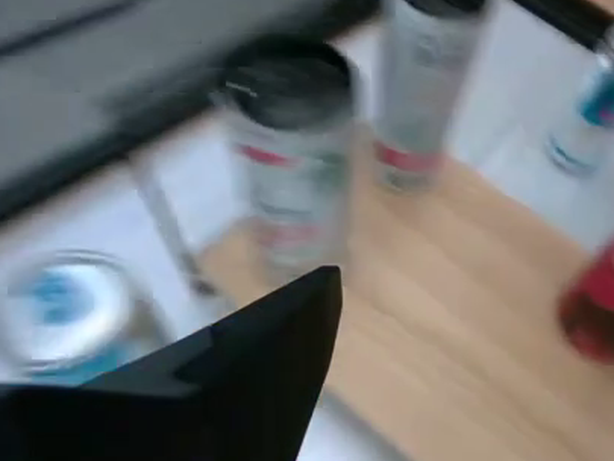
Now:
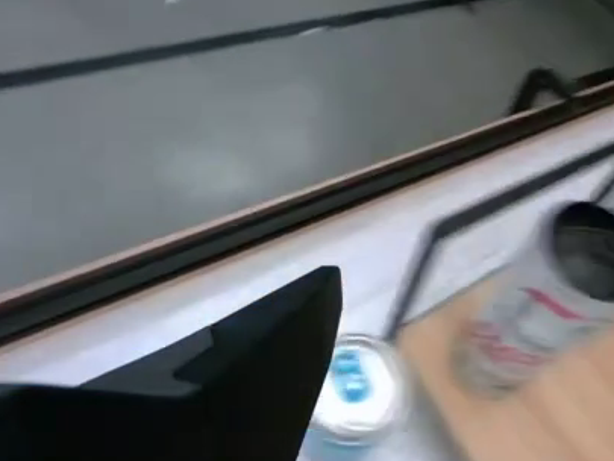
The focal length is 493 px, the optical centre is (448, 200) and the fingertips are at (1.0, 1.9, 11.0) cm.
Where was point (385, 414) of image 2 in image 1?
[108, 325]
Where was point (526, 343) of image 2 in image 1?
[287, 215]
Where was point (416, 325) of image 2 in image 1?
[213, 250]
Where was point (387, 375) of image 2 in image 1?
[106, 285]
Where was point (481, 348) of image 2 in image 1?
[261, 243]
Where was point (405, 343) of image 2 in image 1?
[205, 269]
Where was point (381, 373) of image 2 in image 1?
[100, 285]
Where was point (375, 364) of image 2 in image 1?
[92, 278]
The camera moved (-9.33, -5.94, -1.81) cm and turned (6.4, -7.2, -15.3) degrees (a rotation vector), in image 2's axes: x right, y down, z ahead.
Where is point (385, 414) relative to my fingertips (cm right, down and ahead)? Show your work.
Match in image 1: (108, 325)
Lens distortion: small
Without the rotation = (108, 325) rotated by (-6.4, 7.2, 15.3) degrees = (159, 290)
Shift in x = 159 - 385 = -226 px
Pixels from centre = 159 - 448 = -289 px
Depth = (focal length * move right - pixels from centre * move ahead) / shift = (493 * (-9.33) - (-289) * (-1.81)) / (-226) = (-4599.69 - 523.09) / (-226) = -5122.78 / (-226) = 22.7 cm
Right of the camera = (x - centre x) * depth / focal length = (385 - 448) * 22.7 / 493 = -2.9 cm
Down from the camera = (y - centre y) * depth / focal length = (414 - 200) * 22.7 / 493 = 9.9 cm
From the fingertips = (right, down, depth) - fingertips = (-2.9, 9.9, 22.7) - (1.0, 1.9, 11.0) = (-3.9, 8.0, 11.7) cm
Between the fingers? no
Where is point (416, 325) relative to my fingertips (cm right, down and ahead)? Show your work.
Match in image 1: (213, 250)
Lens distortion: small
Without the rotation = (213, 250) rotated by (-6.4, 7.2, 15.3) degrees = (271, 248)
Shift in x = 271 - 416 = -145 px
Pixels from centre = 271 - 448 = -177 px
Depth = (focal length * move right - pixels from centre * move ahead) / shift = (493 * (-9.33) - (-177) * (-1.81)) / (-145) = (-4599.69 - 320.37) / (-145) = -4920.06 / (-145) = 33.9 cm
Right of the camera = (x - centre x) * depth / focal length = (416 - 448) * 33.9 / 493 = -2.2 cm
Down from the camera = (y - centre y) * depth / focal length = (325 - 200) * 33.9 / 493 = 8.6 cm
From the fingertips = (right, down, depth) - fingertips = (-2.2, 8.6, 33.9) - (1.0, 1.9, 11.0) = (-3.2, 6.7, 22.9) cm
Between the fingers? no
